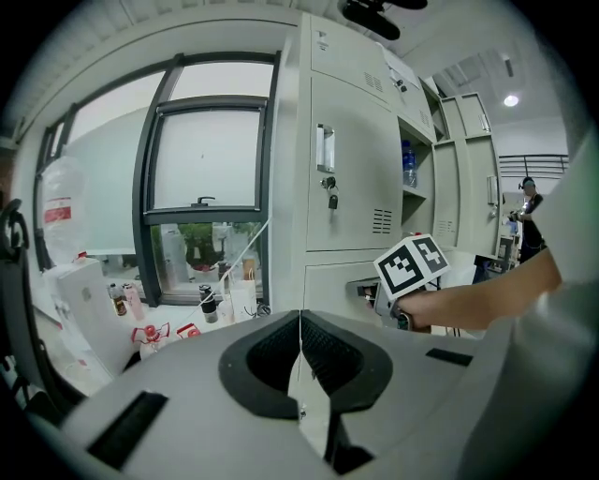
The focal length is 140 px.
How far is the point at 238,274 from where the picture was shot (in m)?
1.047

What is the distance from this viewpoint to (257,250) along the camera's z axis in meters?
1.050

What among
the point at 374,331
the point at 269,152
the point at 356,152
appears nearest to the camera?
the point at 374,331

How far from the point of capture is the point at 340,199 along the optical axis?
0.949ft

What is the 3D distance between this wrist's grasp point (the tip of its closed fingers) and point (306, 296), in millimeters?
208

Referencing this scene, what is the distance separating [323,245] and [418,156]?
63.4 cm

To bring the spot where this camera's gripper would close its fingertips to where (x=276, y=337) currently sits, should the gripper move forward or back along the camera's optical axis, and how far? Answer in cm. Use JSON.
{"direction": "back", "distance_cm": 3.3}

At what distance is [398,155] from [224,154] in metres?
0.986

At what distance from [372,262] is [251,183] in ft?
2.873

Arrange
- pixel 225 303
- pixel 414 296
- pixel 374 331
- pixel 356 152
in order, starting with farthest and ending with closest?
1. pixel 225 303
2. pixel 356 152
3. pixel 414 296
4. pixel 374 331

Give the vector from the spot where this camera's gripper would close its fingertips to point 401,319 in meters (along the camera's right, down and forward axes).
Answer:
(0.149, 0.064, 0.062)

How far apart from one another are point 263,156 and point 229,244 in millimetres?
655

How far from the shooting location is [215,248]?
3.092 ft

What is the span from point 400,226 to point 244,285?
30.35 inches

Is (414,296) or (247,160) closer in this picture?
(414,296)

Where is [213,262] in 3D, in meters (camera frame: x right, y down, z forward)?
(-0.633, 0.150, 0.958)

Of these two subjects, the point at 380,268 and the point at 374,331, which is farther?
the point at 380,268

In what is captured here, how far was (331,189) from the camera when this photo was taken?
0.281 meters

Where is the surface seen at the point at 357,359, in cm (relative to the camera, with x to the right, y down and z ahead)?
(2.8, 5.7, 5.4)

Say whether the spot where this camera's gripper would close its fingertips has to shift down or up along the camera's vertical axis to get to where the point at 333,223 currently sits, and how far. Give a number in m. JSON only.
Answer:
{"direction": "up", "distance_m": 0.092}

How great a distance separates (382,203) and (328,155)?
7.18 inches

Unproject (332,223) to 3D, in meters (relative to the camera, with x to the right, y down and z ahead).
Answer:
(0.072, -0.039, 0.293)

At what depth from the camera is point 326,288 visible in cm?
31.5

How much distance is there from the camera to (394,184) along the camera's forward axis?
329 mm

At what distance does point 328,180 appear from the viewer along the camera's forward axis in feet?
0.830

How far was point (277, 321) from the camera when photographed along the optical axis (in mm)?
91
